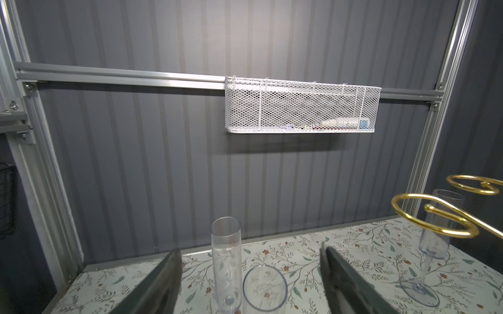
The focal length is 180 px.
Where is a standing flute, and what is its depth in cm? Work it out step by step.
Position in the image: (264, 285)
Opposite edges: (242, 289), (288, 289)
Span in pixels = 288 - 242 = 46 px
Actual span ≈ 4.6 cm
Depth = focal length · actual span / span in pixels = 180 · 4.6 / 46 = 18.0 cm
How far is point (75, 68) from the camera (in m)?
0.377
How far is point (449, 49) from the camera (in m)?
0.598
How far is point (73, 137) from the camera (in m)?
0.422
